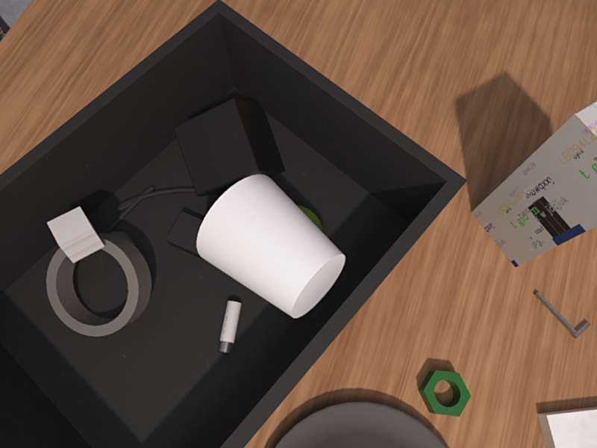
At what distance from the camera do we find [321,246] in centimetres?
33.3

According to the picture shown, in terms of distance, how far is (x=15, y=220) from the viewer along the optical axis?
0.404 metres

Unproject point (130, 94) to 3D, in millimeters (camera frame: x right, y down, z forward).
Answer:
(-158, -122, 414)

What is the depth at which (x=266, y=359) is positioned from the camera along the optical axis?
17.19 inches

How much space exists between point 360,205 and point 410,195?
0.070 meters

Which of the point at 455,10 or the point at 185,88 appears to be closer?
the point at 185,88

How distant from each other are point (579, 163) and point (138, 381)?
1.408 ft

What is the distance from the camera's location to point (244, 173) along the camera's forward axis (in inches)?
13.89

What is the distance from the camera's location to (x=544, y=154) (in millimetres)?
356

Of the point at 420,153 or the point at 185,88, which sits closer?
the point at 420,153

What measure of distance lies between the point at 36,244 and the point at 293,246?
11.47 inches

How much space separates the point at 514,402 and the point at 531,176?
22.0 centimetres

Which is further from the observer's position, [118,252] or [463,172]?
[463,172]

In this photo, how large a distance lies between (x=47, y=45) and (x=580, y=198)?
2.054 ft

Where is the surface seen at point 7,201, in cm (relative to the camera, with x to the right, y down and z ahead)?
(-25.3, -2.0, 38.2)

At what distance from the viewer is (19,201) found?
0.394 m

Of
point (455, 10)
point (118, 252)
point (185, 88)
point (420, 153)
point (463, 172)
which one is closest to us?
point (420, 153)

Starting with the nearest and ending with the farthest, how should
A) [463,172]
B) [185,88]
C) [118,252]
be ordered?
[118,252], [185,88], [463,172]

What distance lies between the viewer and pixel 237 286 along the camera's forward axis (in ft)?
1.513

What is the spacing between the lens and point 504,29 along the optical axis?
58.2 cm

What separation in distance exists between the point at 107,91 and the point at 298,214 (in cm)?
21.5

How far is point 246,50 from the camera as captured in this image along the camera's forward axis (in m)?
0.452

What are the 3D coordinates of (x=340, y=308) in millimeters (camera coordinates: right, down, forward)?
(32, 65, 338)
